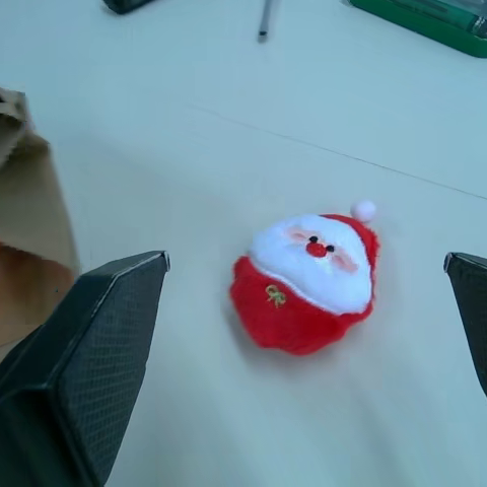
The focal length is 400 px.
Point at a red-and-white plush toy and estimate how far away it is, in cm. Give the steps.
Position in the image: (303, 281)
Endpoints: (233, 300), (374, 269)
Size in the image = √((374 − 233)² + (300 − 269)²) = 144 px
Actual size ≈ 6.9 cm
Depth = focal length × actual size ÷ size in the image = 400 × 6.9 ÷ 144 = 19.2 cm
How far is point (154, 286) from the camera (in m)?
0.093
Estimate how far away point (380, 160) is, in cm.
27.9
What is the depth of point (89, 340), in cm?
6.1
